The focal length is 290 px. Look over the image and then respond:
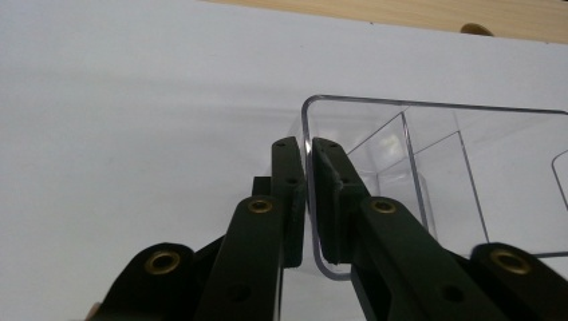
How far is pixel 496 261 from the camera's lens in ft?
0.194

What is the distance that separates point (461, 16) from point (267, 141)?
280 millimetres

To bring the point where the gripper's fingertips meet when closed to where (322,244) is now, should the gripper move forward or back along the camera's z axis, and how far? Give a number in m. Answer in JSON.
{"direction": "back", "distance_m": 0.019}

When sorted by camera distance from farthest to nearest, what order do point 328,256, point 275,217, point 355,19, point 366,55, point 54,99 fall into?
1. point 355,19
2. point 366,55
3. point 54,99
4. point 328,256
5. point 275,217

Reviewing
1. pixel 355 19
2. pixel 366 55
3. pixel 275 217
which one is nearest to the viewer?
pixel 275 217

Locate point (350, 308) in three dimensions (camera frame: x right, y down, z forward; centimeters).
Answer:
(4.2, 9.3, 18.0)

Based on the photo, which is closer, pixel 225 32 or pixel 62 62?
pixel 62 62

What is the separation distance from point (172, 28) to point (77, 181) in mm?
126

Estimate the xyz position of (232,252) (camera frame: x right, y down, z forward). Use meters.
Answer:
(-0.010, 0.019, 0.060)

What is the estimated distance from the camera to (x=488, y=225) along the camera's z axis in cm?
22.0

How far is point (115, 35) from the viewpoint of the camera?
20.4cm

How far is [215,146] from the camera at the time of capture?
0.193m

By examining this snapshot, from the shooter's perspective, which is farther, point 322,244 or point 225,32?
point 225,32

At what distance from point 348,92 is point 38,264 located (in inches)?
8.87

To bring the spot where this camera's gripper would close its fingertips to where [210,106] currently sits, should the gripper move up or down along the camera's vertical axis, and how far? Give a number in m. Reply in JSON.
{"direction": "up", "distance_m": 0.044}

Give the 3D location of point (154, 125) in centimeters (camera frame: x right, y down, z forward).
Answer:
(-8.4, -2.3, 18.9)

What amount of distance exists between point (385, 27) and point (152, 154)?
22.3 centimetres

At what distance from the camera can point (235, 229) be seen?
67 mm

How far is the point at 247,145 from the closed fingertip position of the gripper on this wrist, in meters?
0.095

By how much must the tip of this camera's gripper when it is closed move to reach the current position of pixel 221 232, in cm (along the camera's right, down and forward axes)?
(-4.8, 3.7, 6.5)

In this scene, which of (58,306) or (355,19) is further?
(355,19)

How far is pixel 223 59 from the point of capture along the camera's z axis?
21.6 centimetres

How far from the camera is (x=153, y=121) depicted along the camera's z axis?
7.47 inches

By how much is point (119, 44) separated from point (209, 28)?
0.064 metres

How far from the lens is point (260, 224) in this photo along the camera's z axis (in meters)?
0.068

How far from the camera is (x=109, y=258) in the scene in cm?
16.0

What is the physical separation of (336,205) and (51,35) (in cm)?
22.5
